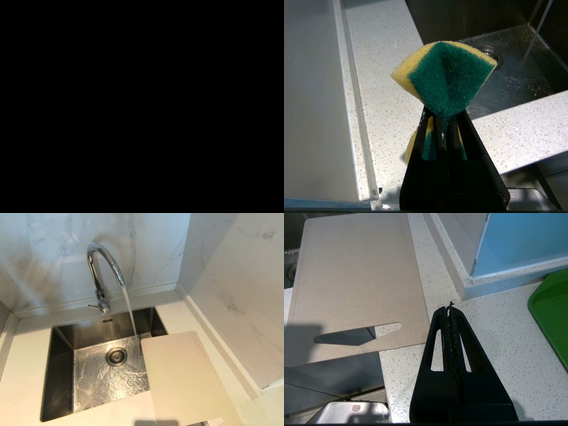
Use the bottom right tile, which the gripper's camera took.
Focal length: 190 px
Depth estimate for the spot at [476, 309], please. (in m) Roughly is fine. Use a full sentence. The range from the camera to the spot at [476, 309] is 0.36 m.
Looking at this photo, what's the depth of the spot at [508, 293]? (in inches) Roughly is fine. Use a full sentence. From where the picture was taken, the spot at [508, 293] is about 15 in away.
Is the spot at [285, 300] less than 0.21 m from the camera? no
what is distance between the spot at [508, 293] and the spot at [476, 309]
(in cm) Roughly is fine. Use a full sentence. The segment joining the spot at [508, 293] and the spot at [476, 309] has a length of 8 cm.
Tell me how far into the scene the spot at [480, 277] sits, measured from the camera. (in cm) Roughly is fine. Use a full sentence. The spot at [480, 277] appears at a camera distance of 34 cm.
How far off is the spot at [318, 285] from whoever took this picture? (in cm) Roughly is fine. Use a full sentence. The spot at [318, 285] has a depth from the camera of 41 cm.
